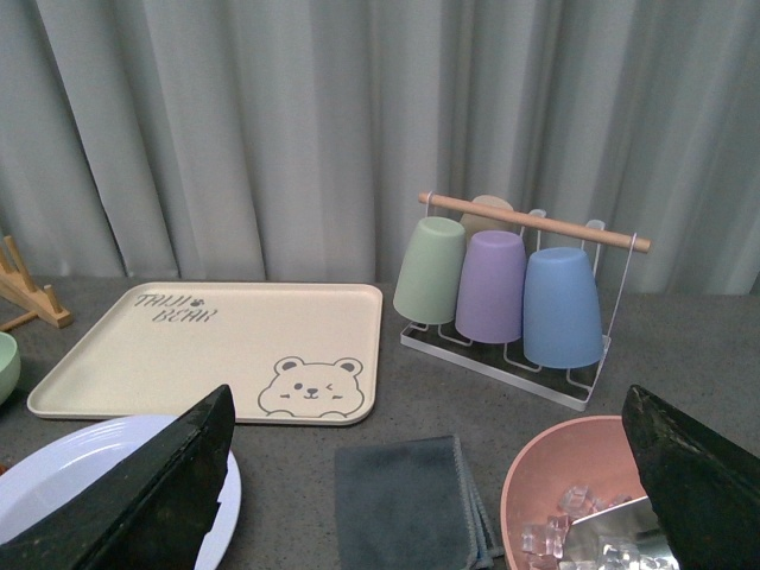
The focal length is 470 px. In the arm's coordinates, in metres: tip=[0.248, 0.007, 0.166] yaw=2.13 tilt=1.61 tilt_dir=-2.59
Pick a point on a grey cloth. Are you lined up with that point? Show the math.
Grey cloth: at (410, 511)
Where the gripper would land, going straight down: below the image
Gap right in the image ≈ 0.007 m
Gap up in the image ≈ 0.181 m
Image right, in the arm's axes = (cos(yaw), sin(yaw)) = (cos(2.13), sin(2.13)) = (-0.531, 0.848)
Image up, in the arm's axes = (-sin(yaw), cos(yaw)) = (-0.848, -0.531)
Move = gap right × image right + gap up × image up = 0.007 × (-0.531, 0.848) + 0.181 × (-0.848, -0.531) = (-0.157, -0.090) m
Goal = tip + move = (0.248, 0.007) + (-0.157, -0.090) = (0.091, -0.083) m
Distance to move = √((-0.157)² + (-0.090)²) = 0.181 m
Lined up (within 0.02 m)? 0.181 ≥ 0.02, so no
